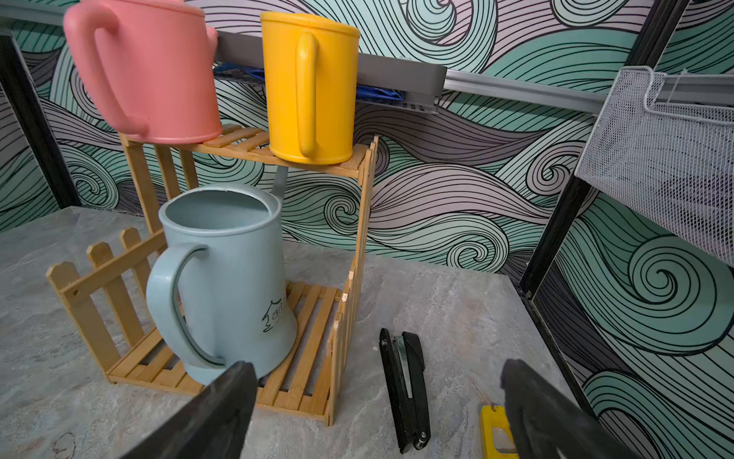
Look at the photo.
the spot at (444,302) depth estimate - 528mm
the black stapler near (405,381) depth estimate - 355mm
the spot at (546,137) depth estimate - 515mm
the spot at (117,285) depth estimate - 315mm
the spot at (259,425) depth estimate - 309mm
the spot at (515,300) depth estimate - 565mm
